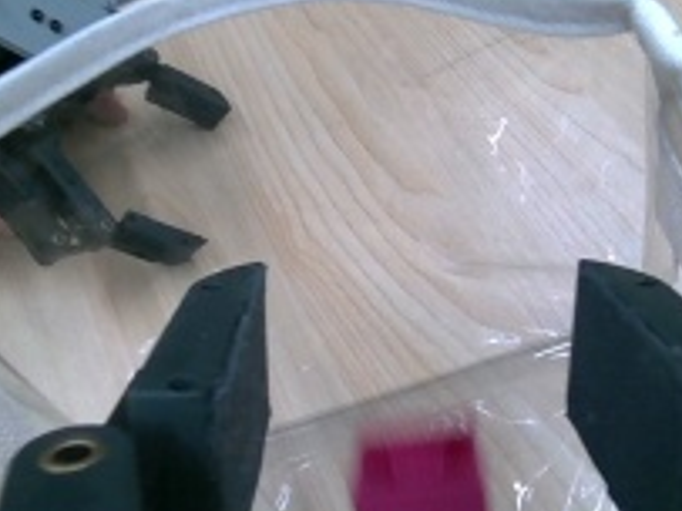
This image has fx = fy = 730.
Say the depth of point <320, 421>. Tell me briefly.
Point <320, 421> is at a depth of 30.8 cm.

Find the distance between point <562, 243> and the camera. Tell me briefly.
The distance from the camera to point <562, 243> is 33.4 cm.

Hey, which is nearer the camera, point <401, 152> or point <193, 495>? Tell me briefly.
Between point <193, 495> and point <401, 152>, the nearer to the camera turns out to be point <193, 495>.

